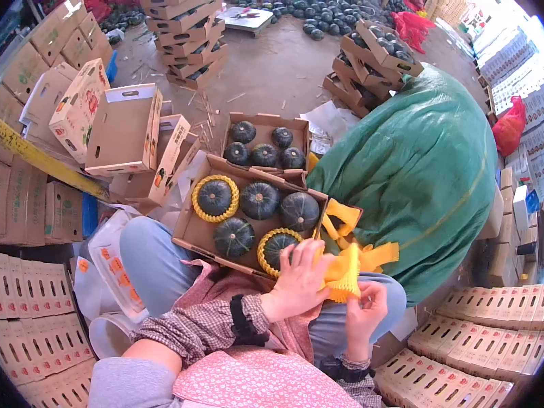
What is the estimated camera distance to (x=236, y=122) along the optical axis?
0.735 m

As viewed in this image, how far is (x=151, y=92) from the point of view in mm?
578

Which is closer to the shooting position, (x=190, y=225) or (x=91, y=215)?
(x=190, y=225)

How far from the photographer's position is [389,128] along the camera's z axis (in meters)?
0.570

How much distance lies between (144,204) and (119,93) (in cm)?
45.2

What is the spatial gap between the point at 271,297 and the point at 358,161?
551 mm

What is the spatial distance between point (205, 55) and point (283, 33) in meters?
0.664

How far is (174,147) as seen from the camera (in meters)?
0.629

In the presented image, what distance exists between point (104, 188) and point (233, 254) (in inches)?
22.87

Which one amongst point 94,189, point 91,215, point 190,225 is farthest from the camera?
point 91,215

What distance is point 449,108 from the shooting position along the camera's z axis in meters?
0.491

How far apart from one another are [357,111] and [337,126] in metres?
0.198

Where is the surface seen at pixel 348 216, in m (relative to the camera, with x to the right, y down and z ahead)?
(0.242, 0.040, 0.634)

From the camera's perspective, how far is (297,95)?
944 mm

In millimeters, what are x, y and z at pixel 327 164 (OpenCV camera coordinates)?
(195, -137, 702)

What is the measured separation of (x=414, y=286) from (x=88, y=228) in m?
1.343

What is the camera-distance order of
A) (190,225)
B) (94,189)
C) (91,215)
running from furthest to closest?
1. (91,215)
2. (94,189)
3. (190,225)

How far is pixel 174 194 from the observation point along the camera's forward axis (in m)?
0.766

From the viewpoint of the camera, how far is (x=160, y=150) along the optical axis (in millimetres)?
668

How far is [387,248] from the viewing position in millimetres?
613

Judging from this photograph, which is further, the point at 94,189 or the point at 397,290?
the point at 94,189

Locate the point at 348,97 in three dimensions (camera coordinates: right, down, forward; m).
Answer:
(0.394, -0.537, 0.912)

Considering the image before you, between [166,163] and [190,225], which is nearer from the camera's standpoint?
[190,225]
